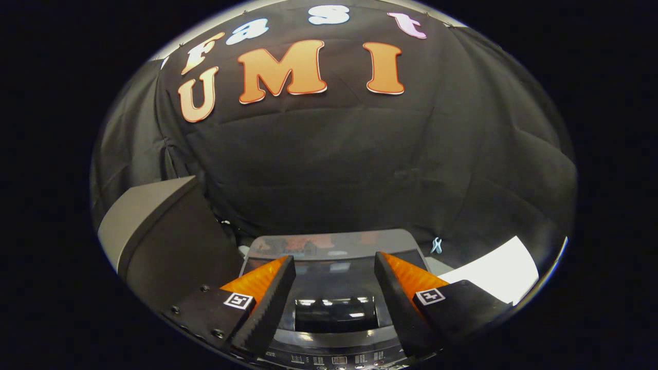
Estimate the depth separation of the spot at (420, 182) relative to the spot at (376, 121). No need to be exact.
165 mm

Could you work out the distance between the small pale clip near (436, 245) and the spot at (457, 250)? No need to be exact.
219 mm

distance from camera to the spot at (224, 213)? No need to be exact.
1060 mm

Okay, the spot at (433, 111) versus the small pale clip near (436, 245): which one's closer to the camera?
The spot at (433, 111)

From the camera's point of view, is the spot at (457, 250) or the spot at (403, 130) farther away?
The spot at (457, 250)

What's the distance to the spot at (236, 107) from the camera position? No need to be exact.
564 mm

